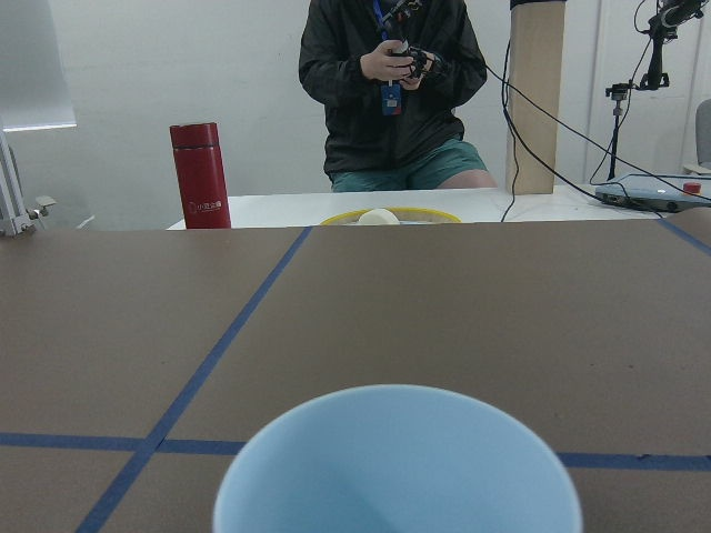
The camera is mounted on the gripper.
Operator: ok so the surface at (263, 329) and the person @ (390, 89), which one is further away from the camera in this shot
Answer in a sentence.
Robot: It would be the person @ (390, 89).
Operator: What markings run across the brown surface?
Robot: Straight blue lines cross it, meeting at an angle on the left.
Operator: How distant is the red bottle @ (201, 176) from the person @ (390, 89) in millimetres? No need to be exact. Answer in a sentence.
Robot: They're about 898 millimetres apart.
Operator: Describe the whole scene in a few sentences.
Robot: A rounded light blue object fills the bottom of the view, in front of a brown surface. Behind it is a white table with a red bottle and a yellow-rimmed round item, and a person in a dark jacket and green shorts is holding something dark. Cables and some equipment are on the right, against a pale wall.
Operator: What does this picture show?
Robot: It shows a brown work surface with a light blue object up close, and a person by a white table in the background.
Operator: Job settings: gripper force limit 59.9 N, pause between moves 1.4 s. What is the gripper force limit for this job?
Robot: The gripper force limit is 59.9 N.
